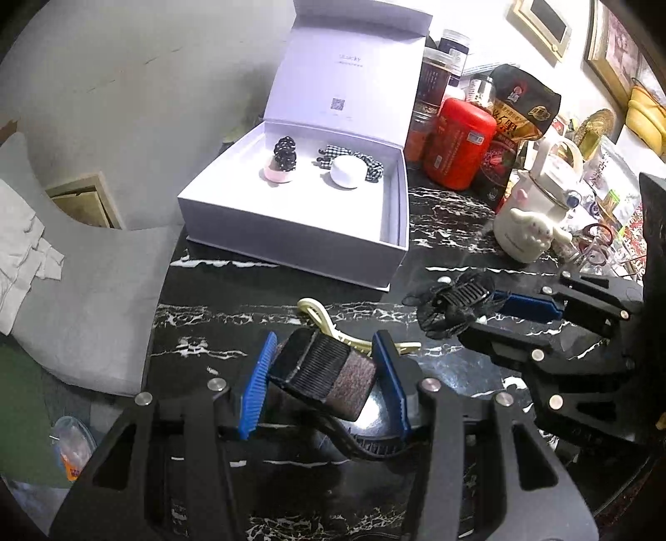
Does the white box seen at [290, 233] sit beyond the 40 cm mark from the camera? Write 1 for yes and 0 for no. 0
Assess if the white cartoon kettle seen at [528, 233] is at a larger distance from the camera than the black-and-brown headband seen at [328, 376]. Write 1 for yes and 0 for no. 1
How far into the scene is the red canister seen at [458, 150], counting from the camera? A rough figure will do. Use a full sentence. The camera sees the red canister seen at [458, 150] at a depth of 35 cm.
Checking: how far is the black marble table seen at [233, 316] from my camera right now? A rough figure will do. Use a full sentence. Seen from the camera, the black marble table seen at [233, 316] lies at a depth of 21 cm.
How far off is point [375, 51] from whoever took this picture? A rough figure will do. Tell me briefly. Measured from the camera, point [375, 51] is 30 cm away.
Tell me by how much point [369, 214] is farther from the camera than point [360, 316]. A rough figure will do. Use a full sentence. Along the viewing axis, point [369, 214] lies beyond point [360, 316] by 9 cm.
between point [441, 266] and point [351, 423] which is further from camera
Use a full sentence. When point [441, 266] and point [351, 423] are compared by camera distance, the farther is point [441, 266].
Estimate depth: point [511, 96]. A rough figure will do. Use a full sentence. The estimated depth of point [511, 96] from the camera is 30 cm.
